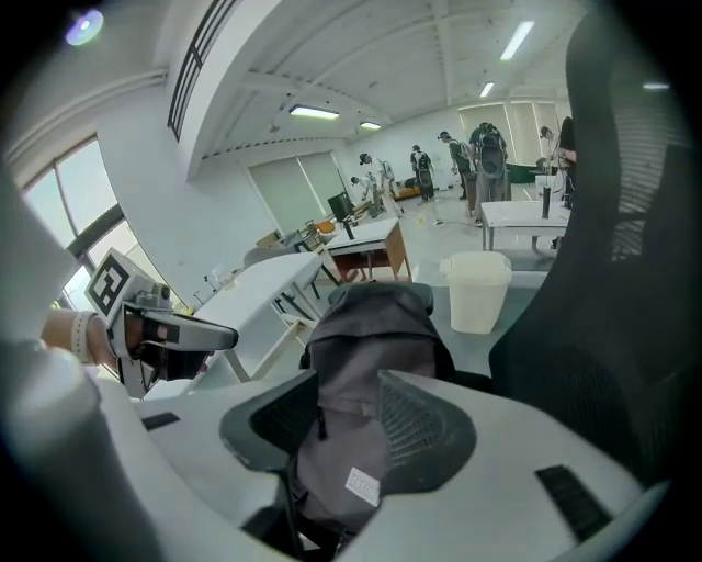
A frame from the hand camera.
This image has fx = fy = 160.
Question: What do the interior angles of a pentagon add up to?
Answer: 540 degrees

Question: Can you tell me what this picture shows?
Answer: A fisheye view over gripper jaws shows a grey backpack in front, with white tables, a pale bin and several people in a bright room behind it.

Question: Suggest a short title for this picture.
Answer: Grey backpack in a busy workroom

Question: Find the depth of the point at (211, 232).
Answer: 2.25 meters

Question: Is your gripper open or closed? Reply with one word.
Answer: Open

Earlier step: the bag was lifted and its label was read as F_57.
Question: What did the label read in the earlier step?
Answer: The label read F_57.

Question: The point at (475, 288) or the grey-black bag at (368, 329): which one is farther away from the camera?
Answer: the point at (475, 288)

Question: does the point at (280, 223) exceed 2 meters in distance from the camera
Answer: yes

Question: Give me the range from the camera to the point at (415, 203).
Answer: 4.22 meters

